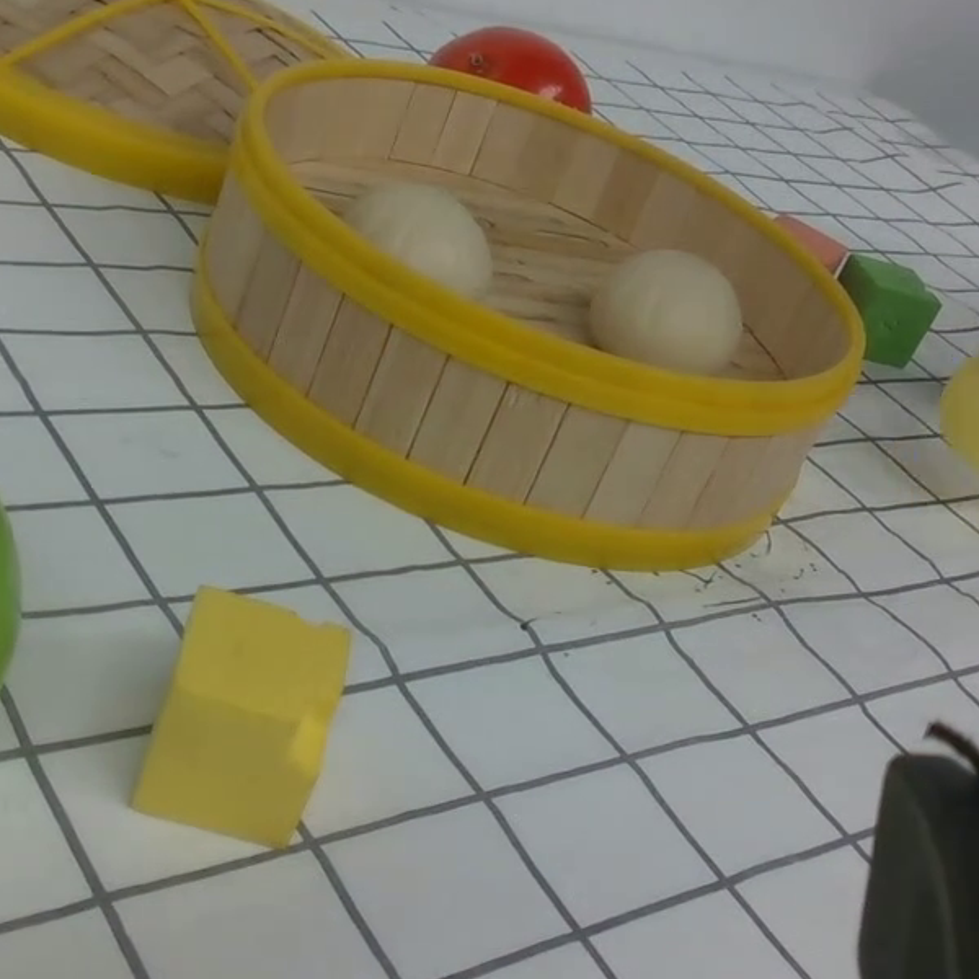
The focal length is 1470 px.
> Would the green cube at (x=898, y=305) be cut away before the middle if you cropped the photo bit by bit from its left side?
no
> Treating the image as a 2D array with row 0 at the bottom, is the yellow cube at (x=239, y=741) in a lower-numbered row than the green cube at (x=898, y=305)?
yes
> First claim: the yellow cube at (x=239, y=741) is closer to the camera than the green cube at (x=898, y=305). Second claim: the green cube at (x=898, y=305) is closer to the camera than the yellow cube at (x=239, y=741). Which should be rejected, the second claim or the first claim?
the second claim
